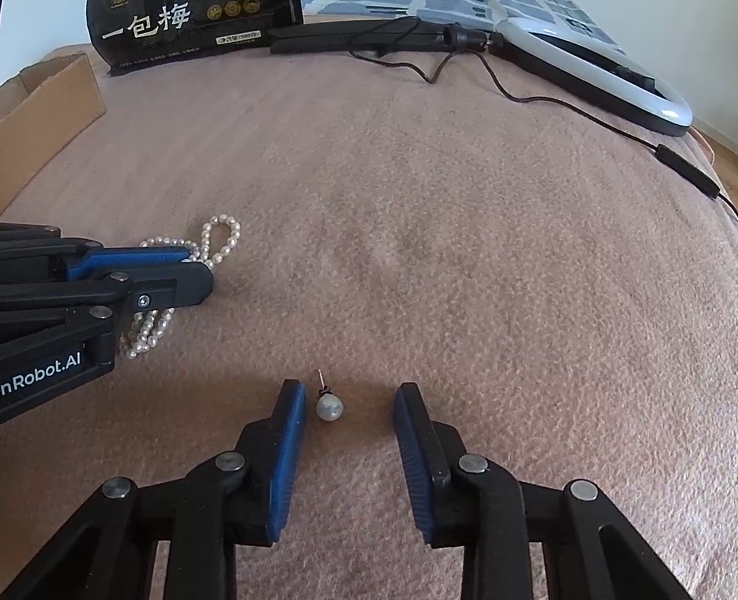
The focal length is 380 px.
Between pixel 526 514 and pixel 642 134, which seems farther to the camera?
pixel 642 134

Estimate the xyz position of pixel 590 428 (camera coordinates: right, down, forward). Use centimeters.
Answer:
(8.3, 4.8, 11.8)

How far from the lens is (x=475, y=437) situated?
0.386 ft

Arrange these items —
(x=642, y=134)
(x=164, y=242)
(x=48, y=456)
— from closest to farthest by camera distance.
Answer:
(x=48, y=456) → (x=164, y=242) → (x=642, y=134)

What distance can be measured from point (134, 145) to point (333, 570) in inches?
10.69

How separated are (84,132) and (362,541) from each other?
1.152 ft

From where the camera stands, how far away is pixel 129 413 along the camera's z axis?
116mm

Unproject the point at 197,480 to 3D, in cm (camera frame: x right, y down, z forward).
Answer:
(-3.3, 3.6, 6.4)

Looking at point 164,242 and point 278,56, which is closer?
point 164,242

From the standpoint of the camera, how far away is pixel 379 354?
0.439ft

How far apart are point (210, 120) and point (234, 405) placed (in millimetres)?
201

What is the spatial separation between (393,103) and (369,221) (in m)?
0.122

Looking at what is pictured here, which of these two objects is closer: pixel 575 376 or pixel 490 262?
pixel 575 376

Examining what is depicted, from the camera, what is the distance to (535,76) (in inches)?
11.42

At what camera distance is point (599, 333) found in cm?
14.0

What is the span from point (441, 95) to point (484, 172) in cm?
9.7

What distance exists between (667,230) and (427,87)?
20.1cm

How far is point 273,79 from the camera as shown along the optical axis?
25.9 cm

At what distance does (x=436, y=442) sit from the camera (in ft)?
0.283

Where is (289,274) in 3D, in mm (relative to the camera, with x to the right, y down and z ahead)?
(-32, -10, 152)

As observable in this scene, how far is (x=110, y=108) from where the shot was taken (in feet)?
0.833

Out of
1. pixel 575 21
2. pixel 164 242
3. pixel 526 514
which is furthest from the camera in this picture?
pixel 575 21

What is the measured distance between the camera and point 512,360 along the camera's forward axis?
0.134 m
